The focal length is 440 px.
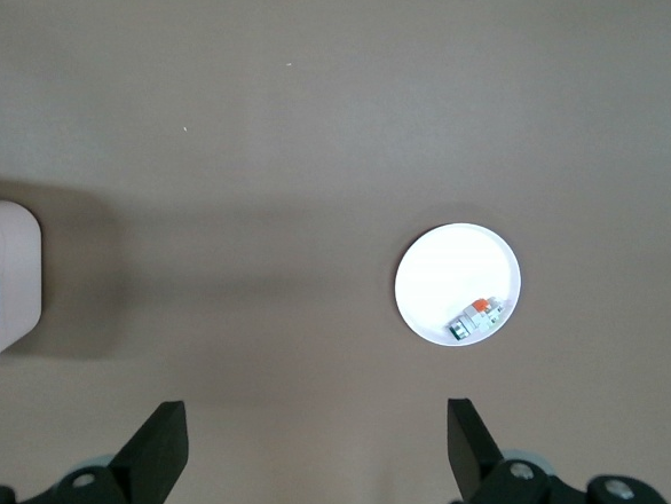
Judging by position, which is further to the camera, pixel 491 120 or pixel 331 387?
pixel 331 387

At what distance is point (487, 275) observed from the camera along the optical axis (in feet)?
2.14

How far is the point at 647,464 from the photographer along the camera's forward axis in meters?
0.73

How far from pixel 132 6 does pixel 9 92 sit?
7.98 inches

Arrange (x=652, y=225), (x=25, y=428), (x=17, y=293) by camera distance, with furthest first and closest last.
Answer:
(x=25, y=428) > (x=652, y=225) > (x=17, y=293)

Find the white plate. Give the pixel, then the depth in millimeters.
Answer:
(442, 274), 651 millimeters

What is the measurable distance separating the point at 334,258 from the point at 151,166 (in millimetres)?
287

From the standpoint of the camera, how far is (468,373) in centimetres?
68.8

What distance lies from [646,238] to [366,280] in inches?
16.80

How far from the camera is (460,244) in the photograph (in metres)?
0.64

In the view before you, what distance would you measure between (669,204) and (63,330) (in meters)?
0.92

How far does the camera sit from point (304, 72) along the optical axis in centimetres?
60.0

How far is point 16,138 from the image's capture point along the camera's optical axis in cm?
61.0

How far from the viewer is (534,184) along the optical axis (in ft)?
2.08

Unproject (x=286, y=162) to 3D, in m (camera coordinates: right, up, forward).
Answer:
(-0.068, 0.126, 0.622)

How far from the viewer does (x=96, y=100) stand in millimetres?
602

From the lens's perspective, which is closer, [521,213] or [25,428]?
[521,213]

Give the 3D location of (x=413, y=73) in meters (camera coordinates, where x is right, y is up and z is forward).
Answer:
(0.108, 0.245, 0.602)
